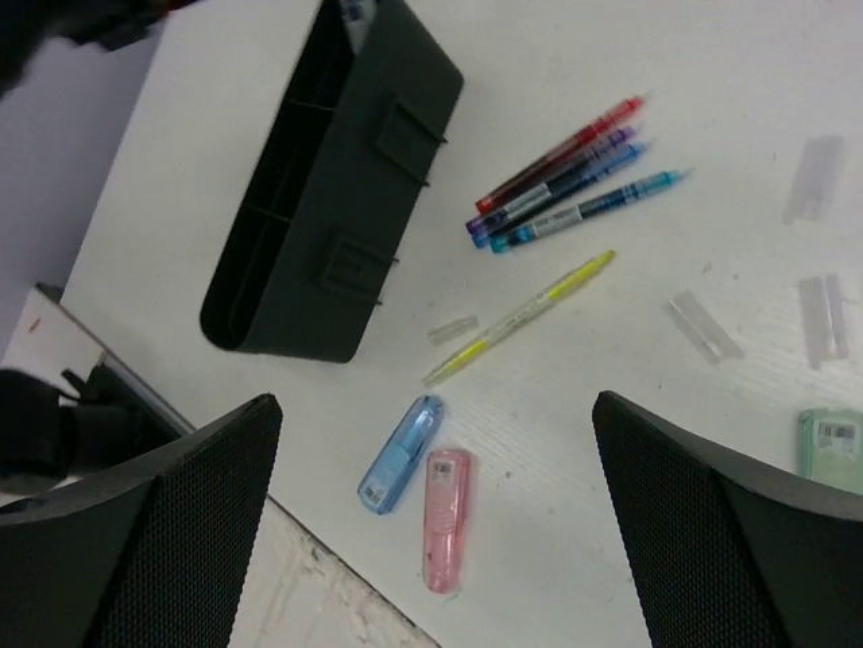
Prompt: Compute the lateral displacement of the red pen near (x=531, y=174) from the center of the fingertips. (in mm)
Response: 58 mm right.

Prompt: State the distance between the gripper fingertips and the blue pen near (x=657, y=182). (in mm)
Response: 216 mm.

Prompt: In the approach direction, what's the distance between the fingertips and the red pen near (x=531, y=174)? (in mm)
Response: 209 mm.

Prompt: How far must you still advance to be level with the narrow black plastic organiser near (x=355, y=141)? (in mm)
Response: 208 mm.

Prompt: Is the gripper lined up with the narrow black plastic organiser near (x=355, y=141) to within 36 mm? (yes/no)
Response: No.

